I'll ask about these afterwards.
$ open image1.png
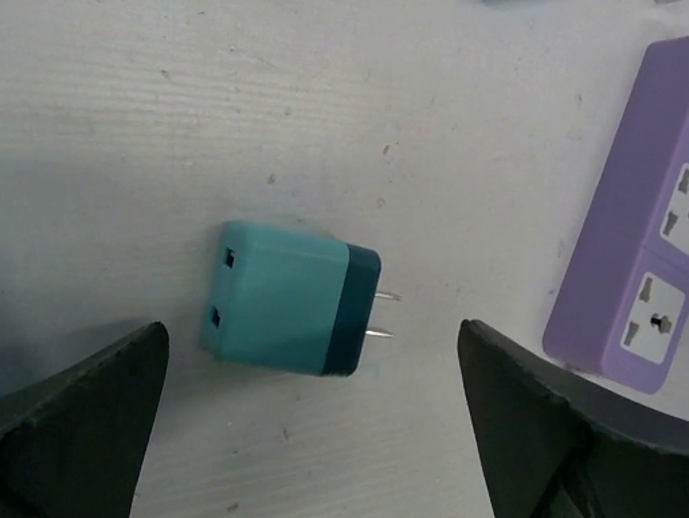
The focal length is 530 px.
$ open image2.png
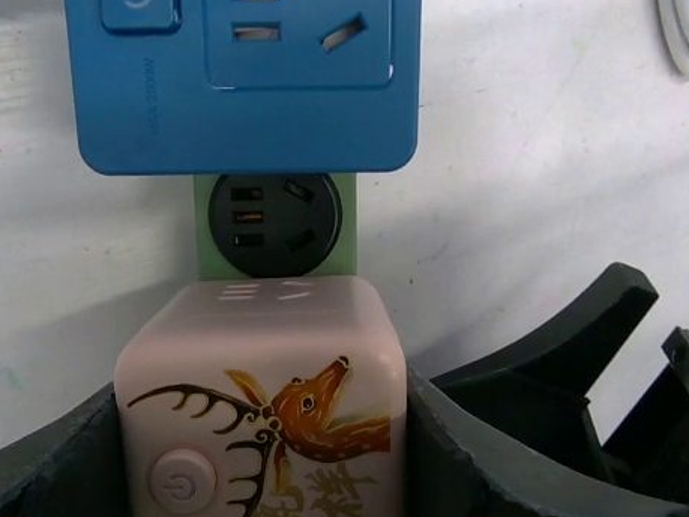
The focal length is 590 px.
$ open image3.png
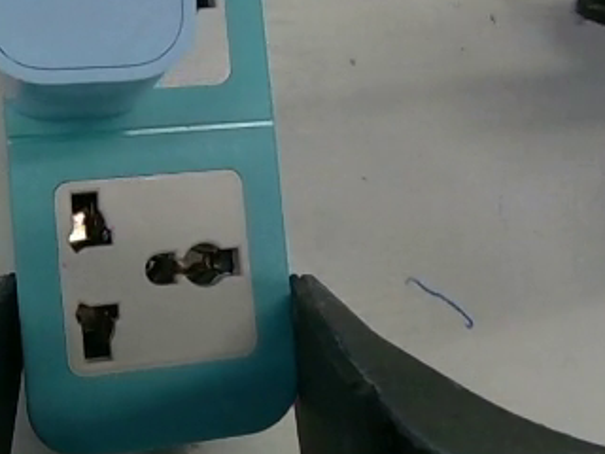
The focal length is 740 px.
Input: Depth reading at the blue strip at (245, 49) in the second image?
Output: 0.096 m
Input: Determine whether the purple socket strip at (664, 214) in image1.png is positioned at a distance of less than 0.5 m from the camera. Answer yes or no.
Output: yes
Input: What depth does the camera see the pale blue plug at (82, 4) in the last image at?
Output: 0.093 m
